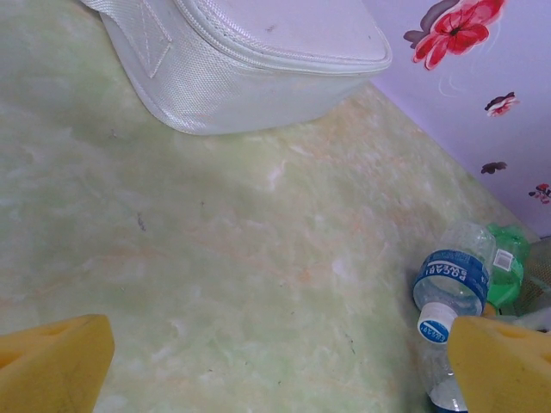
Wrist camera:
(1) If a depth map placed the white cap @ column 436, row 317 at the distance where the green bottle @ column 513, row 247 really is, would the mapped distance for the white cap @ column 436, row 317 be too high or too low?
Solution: too high
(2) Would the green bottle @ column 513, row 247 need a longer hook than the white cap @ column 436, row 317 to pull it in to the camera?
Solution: yes
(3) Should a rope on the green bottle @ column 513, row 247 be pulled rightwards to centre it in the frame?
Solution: no
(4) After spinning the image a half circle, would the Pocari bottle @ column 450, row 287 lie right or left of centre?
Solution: left
